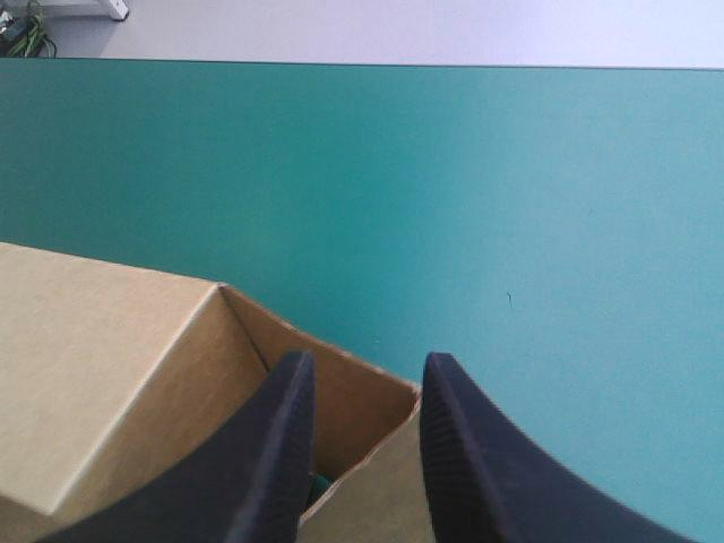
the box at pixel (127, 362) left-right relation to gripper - Left
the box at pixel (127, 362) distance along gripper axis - 3.3 inches
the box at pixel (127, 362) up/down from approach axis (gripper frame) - Down 1.8 inches
